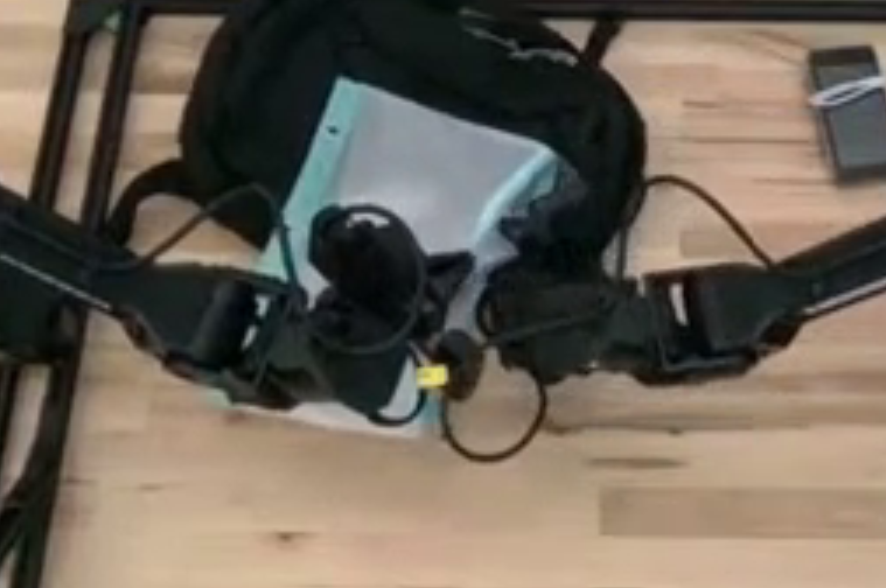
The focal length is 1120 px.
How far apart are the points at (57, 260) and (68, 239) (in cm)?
1.5
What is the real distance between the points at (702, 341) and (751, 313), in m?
0.044
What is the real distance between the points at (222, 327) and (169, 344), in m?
0.036
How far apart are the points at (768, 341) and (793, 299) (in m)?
0.040
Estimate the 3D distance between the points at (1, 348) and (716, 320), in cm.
58.1
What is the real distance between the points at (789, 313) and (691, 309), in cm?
7.9
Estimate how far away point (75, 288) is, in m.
0.709
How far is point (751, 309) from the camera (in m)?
0.788
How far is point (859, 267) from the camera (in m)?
0.736
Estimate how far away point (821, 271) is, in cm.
75.7
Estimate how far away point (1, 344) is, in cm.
91.8
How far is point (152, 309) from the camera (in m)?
0.732
